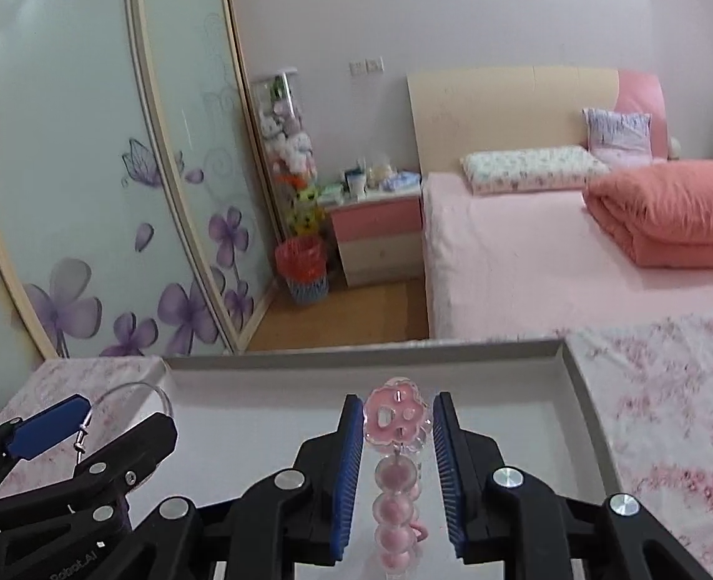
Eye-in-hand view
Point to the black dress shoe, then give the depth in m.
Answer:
There isn't a black dress shoe in this view.
Given pixel (328, 315) and pixel (526, 173), return the one farther from the camera.
Answer:
Pixel (328, 315).
How much is the distance from pixel (329, 246) to the tray at (580, 395)?
Answer:
~1.93 m.
